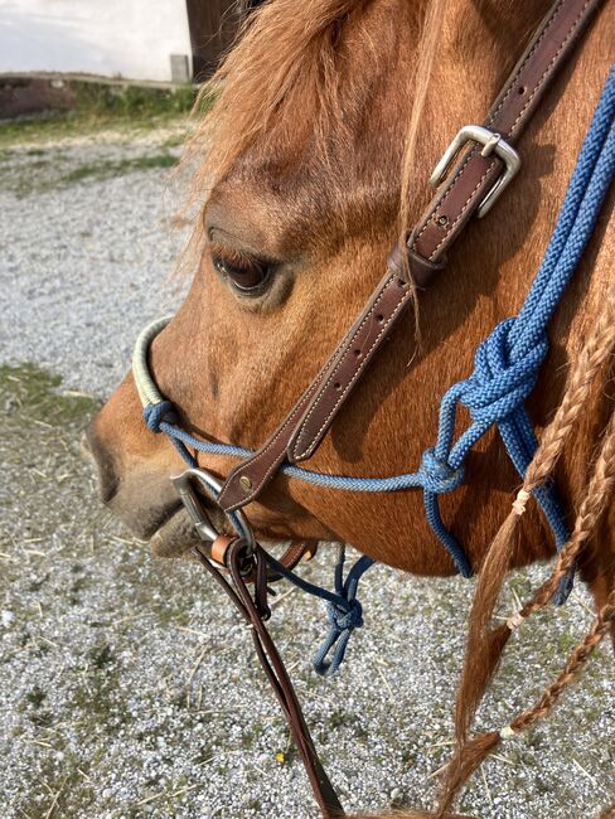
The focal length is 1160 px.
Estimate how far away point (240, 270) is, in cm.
76.4
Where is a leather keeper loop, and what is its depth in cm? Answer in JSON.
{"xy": [413, 265], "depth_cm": 70.8}
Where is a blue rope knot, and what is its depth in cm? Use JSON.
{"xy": [502, 374], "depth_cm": 69.8}
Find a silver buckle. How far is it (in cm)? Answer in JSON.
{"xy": [487, 150], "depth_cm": 67.7}
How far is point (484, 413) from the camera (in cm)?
70.6
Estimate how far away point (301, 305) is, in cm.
75.9
